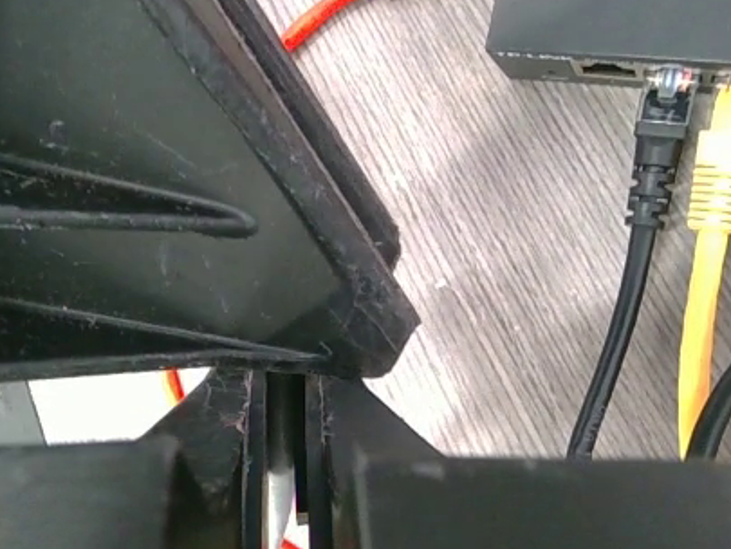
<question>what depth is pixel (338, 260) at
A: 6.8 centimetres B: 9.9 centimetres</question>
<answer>B</answer>
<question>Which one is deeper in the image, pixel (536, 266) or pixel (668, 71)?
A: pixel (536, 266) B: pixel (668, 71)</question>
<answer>A</answer>
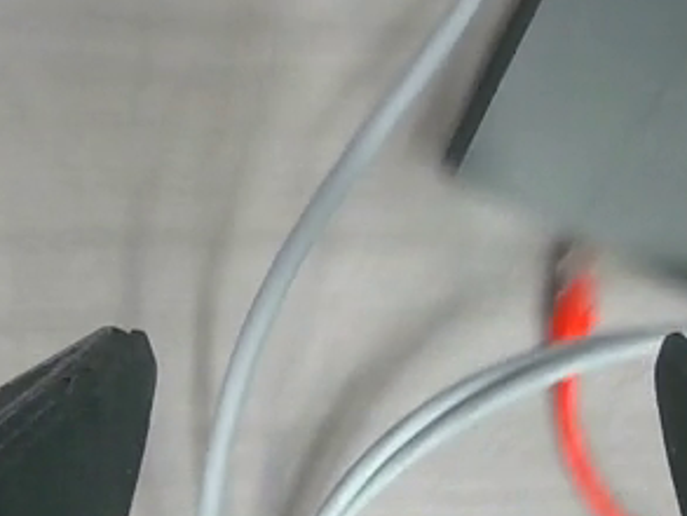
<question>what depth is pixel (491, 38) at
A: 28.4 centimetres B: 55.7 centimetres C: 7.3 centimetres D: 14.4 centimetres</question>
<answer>A</answer>
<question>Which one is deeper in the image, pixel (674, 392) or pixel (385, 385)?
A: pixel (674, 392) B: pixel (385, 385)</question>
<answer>B</answer>
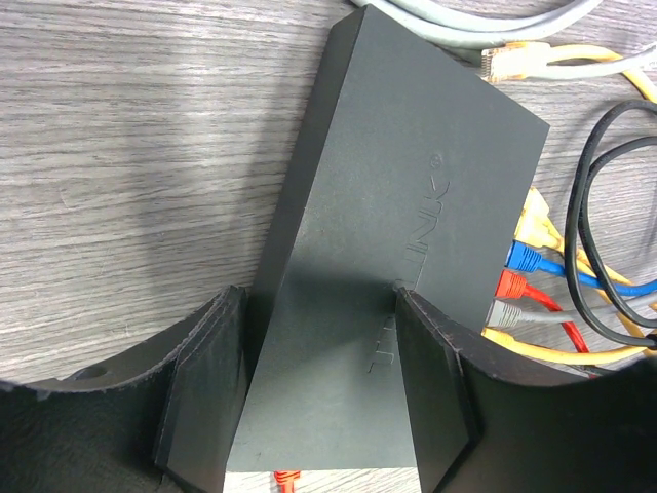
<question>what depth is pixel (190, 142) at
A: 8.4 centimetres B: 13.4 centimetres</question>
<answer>B</answer>
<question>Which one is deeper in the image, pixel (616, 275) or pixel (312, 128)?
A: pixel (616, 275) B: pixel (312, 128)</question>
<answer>A</answer>
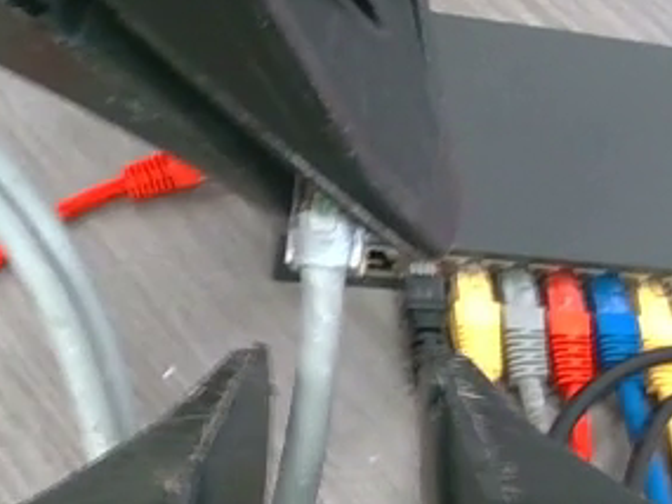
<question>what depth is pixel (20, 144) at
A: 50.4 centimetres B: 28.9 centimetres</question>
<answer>B</answer>
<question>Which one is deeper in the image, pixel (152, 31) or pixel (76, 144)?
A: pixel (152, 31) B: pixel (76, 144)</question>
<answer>B</answer>
